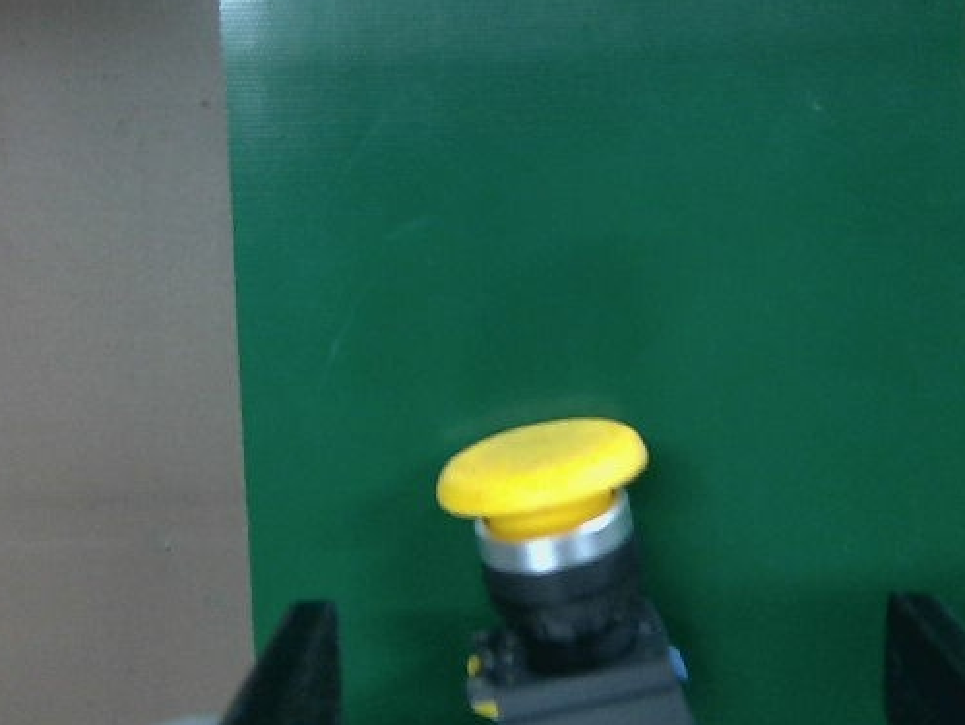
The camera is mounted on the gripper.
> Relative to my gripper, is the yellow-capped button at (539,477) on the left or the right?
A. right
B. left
B
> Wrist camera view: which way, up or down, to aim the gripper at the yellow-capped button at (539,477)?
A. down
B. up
B
